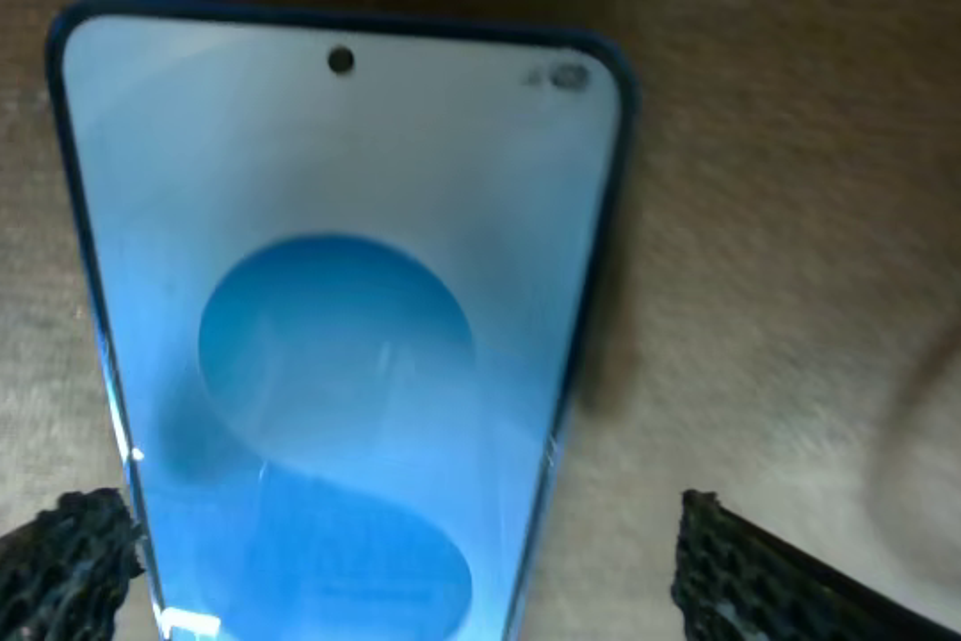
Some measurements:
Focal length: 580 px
Along the gripper's own up/down axis, how far is the phone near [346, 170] from the gripper's pointing line? Give it in m.

Just 0.055m up.

Which way, and how far, should the hand shift sideways to be centered on the phone? Give it in m.

0.009m left, roughly.

